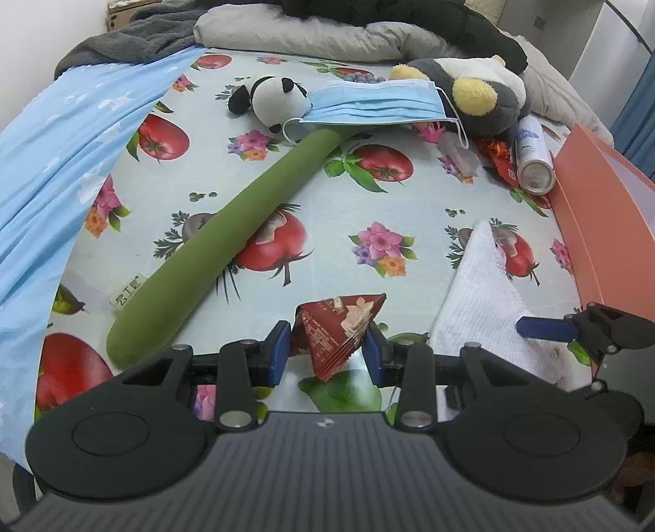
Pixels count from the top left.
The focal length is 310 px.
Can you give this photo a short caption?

A black gripper with blue-tipped fingers reaches over a fruit-and-flower tablecloth scattered with soft toys and household items.

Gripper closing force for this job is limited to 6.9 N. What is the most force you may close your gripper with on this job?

6.9 N

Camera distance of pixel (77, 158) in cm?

roughly 26.1 cm

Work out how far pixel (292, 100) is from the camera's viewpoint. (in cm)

roughly 29.4 cm

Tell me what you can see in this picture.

Your gripper is in front of a table with a printed cloth, holding a dark-red packet, a long green object, a panda toy, a blue face mask, a grey plush, a can and a white cloth, with a coral-coloured box on the right.

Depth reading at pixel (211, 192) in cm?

roughly 26.7 cm

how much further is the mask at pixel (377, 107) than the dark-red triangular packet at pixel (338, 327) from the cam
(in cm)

roughly 18.5 cm

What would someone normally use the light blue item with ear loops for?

Covering the nose and mouth

